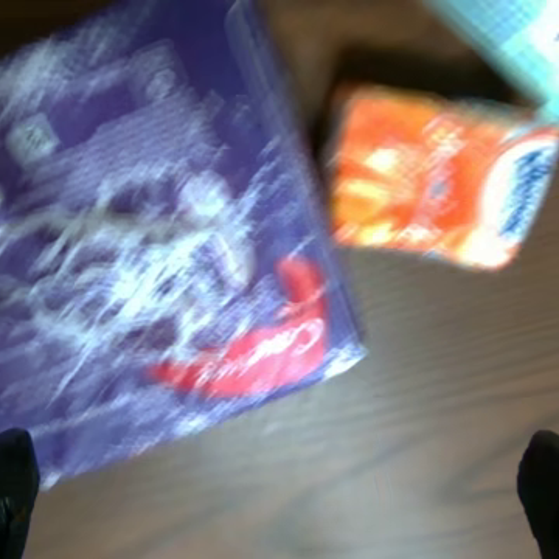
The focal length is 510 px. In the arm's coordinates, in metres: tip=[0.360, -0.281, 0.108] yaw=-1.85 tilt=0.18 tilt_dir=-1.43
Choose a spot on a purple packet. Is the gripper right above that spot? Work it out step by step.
Purple packet: pixel (61, 204)
Where the gripper would land: (241, 321)
Gap right in the image: about -0.045 m
Gap up in the image: about 0.037 m
Image right, in the arm's axes = (cos(yaw), sin(yaw)) = (cos(-1.85), sin(-1.85)) = (-0.276, -0.961)
Image up, in the arm's axes = (-sin(yaw), cos(yaw)) = (0.961, -0.276)
Move = gap right * image right + gap up * image up = -0.045 * (-0.276, -0.961) + 0.037 * (0.961, -0.276) = (0.048, 0.033) m
Target = tip + move = (0.360, -0.281) + (0.048, 0.033) = (0.408, -0.248) m
Distance to move = sqrt(0.048^2 + 0.033^2) = 0.058 m
Lined up (within 0.02 m)? 0.058 >= 0.02, so no
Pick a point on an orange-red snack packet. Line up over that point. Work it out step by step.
Orange-red snack packet: pixel (444, 163)
Where the gripper would land: (241, 321)
Gap right in the image: about 0.069 m
Gap up in the image: about 0.042 m
Image right, in the arm's axes = (cos(yaw), sin(yaw)) = (cos(-1.85), sin(-1.85)) = (-0.276, -0.961)
Image up, in the arm's axes = (-sin(yaw), cos(yaw)) = (0.961, -0.276)
Move = gap right * image right + gap up * image up = 0.069 * (-0.276, -0.961) + 0.042 * (0.961, -0.276) = (0.021, -0.078) m
Target = tip + move = (0.360, -0.281) + (0.021, -0.078) = (0.381, -0.359) m
Distance to move = sqrt(0.021^2 + (-0.078)^2) = 0.081 m
Lined up already (within 0.02 m)? 0.081 >= 0.02, so no
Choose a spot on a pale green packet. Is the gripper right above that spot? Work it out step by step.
Pale green packet: pixel (544, 39)
Where the gripper would land: (241, 321)
Gap right in the image: about 0.100 m
Gap up in the image: about 0.080 m
Image right, in the arm's axes = (cos(yaw), sin(yaw)) = (cos(-1.85), sin(-1.85)) = (-0.276, -0.961)
Image up, in the arm's axes = (-sin(yaw), cos(yaw)) = (0.961, -0.276)
Move = gap right * image right + gap up * image up = 0.100 * (-0.276, -0.961) + 0.080 * (0.961, -0.276) = (0.049, -0.118) m
Target = tip + move = (0.360, -0.281) + (0.049, -0.118) = (0.409, -0.399) m
Distance to move = sqrt(0.049^2 + (-0.118)^2) = 0.128 m
Lined up (within 0.02 m)? 0.128 >= 0.02, so no
